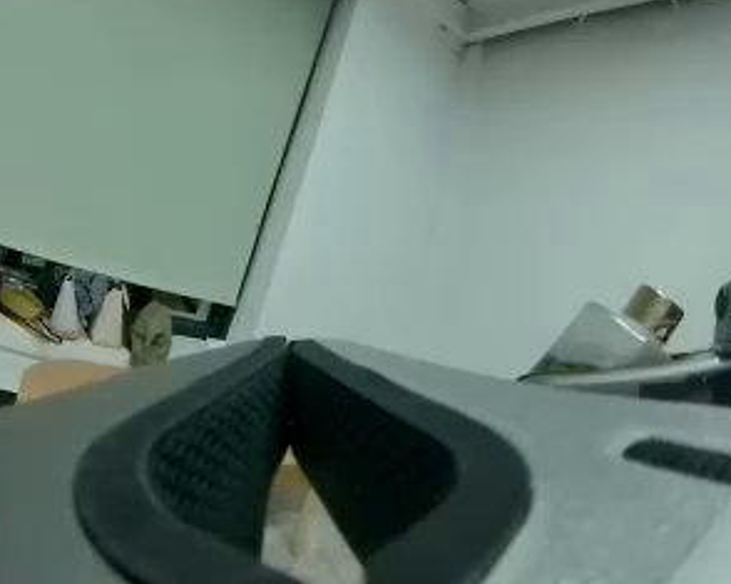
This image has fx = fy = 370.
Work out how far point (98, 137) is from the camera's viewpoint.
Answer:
about 1.2 m
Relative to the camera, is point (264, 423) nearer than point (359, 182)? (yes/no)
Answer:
yes
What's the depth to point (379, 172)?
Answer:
about 2.1 m
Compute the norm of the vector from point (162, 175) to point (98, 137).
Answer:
about 0.3 m
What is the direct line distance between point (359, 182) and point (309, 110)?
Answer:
about 0.5 m
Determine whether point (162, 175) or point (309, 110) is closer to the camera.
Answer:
point (162, 175)
